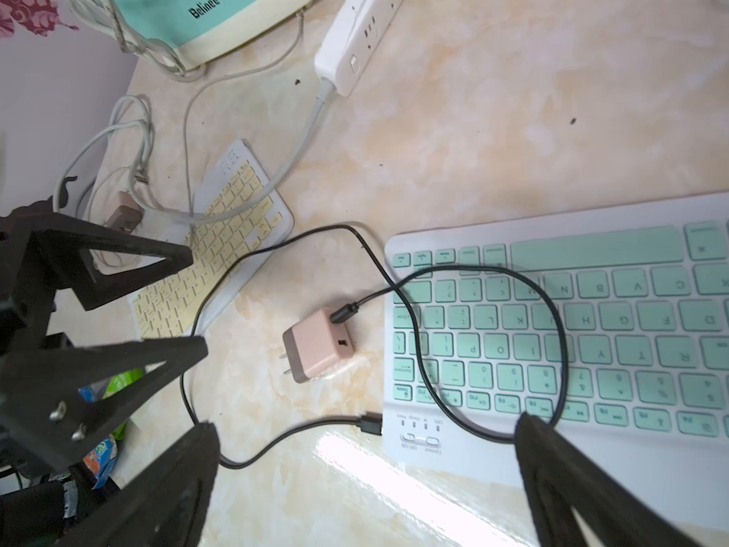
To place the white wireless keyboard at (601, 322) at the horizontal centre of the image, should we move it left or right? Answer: left
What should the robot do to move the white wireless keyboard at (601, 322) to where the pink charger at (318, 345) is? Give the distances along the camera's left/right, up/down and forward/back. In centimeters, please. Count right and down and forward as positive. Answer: -17.3, +2.6, +5.4
